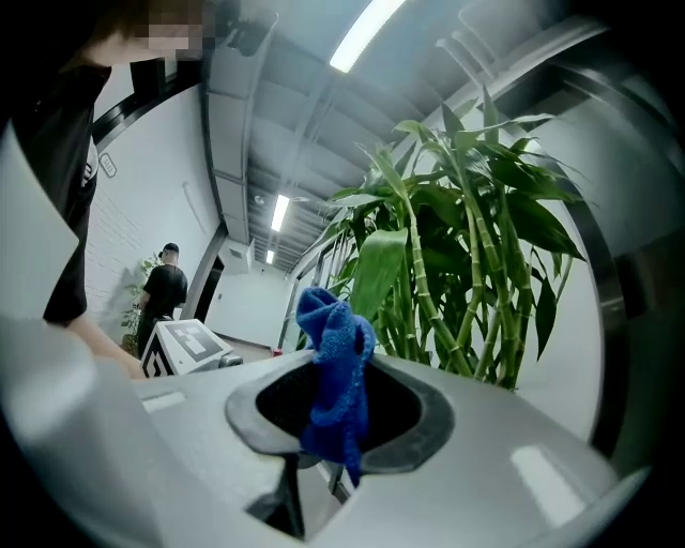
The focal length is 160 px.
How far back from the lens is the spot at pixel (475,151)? 20 centimetres
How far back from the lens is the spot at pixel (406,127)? 37 centimetres
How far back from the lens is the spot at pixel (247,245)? 422 centimetres
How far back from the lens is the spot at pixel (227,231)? 381 centimetres
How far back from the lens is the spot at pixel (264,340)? 445 centimetres
